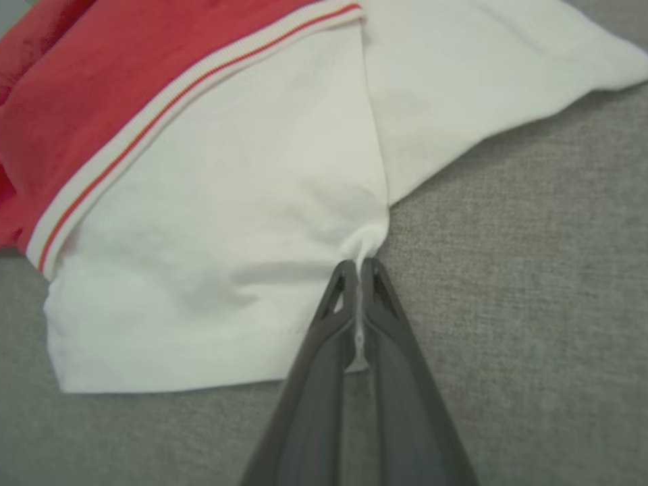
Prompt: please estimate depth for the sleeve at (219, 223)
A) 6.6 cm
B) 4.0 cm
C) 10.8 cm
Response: C)

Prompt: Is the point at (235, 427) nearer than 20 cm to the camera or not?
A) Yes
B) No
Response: A)

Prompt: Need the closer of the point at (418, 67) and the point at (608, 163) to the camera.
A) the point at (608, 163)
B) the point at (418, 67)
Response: A)

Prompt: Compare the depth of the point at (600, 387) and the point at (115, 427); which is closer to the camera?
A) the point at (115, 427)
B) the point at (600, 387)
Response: B)

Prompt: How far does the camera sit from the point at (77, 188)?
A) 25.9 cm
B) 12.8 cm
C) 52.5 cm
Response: B)

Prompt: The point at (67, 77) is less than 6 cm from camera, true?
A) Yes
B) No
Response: B)

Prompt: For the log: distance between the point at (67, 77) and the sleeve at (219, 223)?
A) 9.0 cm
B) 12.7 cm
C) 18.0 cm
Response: A)

